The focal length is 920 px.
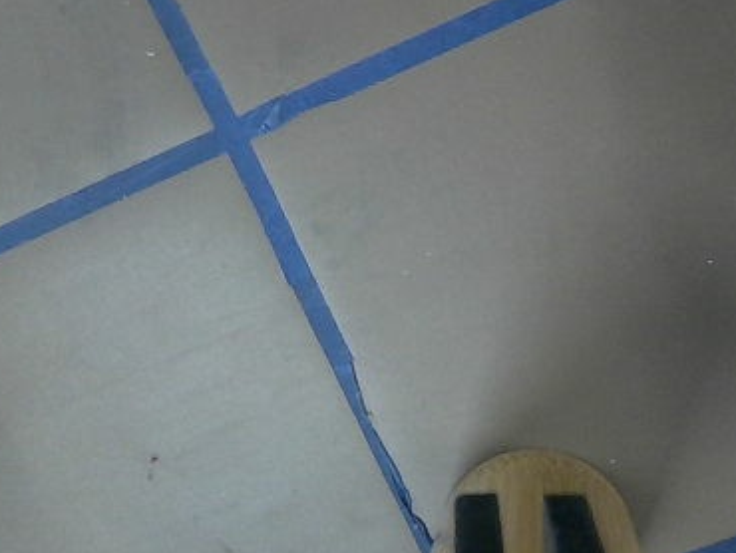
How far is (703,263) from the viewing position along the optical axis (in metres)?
0.347

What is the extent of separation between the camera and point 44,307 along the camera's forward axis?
39.2 centimetres

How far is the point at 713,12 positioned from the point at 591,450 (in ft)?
0.592

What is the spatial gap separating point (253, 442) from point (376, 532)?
0.065 metres

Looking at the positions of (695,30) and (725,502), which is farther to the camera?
(725,502)

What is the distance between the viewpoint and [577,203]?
13.69 inches

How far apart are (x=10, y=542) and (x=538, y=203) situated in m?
0.276

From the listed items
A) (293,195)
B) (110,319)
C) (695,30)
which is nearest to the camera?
(695,30)

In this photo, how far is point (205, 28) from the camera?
13.70 inches

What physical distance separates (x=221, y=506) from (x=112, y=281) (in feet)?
0.353

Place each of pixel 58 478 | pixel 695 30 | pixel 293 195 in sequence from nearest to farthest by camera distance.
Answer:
pixel 695 30 → pixel 293 195 → pixel 58 478

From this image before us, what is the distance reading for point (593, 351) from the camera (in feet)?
1.196

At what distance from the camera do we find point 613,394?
1.211 ft

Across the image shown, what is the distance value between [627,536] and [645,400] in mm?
56

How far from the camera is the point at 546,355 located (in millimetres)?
368

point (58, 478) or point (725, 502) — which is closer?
point (725, 502)

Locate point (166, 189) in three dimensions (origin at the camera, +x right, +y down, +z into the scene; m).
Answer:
(-0.079, -0.034, 0.370)

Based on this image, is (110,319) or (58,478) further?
(58,478)

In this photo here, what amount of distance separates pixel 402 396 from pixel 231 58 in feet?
0.495

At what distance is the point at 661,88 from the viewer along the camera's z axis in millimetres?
330

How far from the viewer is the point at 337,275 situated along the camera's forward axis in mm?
370

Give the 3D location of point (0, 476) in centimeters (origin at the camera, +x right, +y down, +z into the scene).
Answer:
(-15.7, 8.5, 42.0)

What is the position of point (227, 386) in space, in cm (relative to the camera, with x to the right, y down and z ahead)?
(-5.7, 4.5, 39.2)
